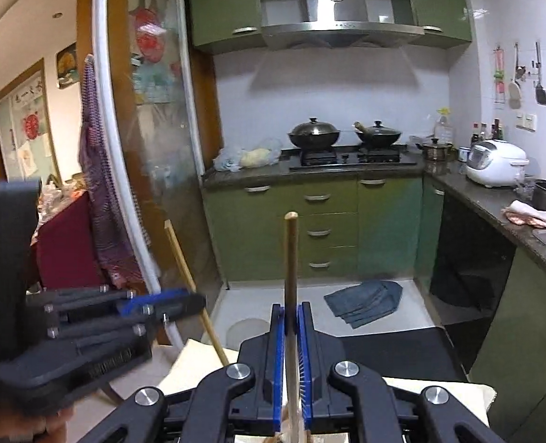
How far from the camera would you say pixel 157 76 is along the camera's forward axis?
118.8 centimetres

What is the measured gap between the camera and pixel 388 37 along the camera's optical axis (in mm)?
1429

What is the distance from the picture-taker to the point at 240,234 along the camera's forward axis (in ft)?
5.91

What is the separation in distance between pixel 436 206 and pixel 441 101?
1.05 m

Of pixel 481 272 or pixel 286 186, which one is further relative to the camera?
pixel 286 186

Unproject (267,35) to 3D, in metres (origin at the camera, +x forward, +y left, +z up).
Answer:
(1.434, 0.042, 1.079)

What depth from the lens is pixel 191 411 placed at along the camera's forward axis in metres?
0.06

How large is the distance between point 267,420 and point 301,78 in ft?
6.97

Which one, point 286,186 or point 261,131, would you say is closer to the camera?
point 286,186

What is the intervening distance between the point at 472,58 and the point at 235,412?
2144mm

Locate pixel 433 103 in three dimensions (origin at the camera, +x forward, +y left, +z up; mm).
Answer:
(1833, -1198, 920)

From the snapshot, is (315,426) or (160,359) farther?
(160,359)

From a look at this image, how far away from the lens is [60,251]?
0.90 m

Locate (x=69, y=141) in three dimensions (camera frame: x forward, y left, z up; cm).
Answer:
(224.5, 197.3, 81.5)

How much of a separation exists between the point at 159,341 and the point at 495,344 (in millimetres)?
1700

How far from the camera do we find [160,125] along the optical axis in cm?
125.0

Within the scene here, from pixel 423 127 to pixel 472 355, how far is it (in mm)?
1644

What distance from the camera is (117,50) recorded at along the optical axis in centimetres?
89.3

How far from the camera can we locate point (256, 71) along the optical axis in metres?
1.90

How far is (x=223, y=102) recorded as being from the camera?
2.01 metres

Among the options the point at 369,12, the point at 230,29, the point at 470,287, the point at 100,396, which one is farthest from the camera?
the point at 369,12

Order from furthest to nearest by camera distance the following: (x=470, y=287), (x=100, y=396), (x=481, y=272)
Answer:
(x=100, y=396) → (x=470, y=287) → (x=481, y=272)

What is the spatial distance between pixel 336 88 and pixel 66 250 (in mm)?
1898
